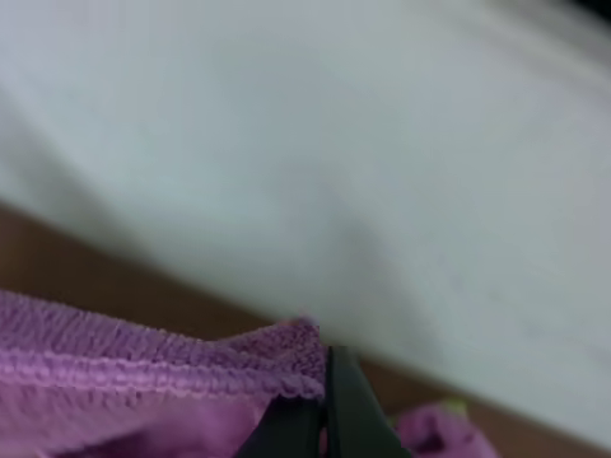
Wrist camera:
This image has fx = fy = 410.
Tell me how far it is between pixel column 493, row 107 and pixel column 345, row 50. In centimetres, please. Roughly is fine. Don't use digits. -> twelve centimetres
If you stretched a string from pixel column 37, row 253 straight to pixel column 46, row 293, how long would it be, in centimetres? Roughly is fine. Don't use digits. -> five centimetres
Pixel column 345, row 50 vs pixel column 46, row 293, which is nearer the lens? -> pixel column 345, row 50
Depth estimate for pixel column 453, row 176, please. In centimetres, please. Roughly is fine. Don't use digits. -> thirty-five centimetres
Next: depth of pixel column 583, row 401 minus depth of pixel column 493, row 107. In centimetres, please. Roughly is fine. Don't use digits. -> twenty centimetres
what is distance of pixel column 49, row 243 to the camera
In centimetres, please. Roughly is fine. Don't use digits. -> forty-five centimetres
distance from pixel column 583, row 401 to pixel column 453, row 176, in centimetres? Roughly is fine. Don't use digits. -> thirty-eight centimetres
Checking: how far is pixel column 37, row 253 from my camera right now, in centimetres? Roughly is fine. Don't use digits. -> forty-four centimetres
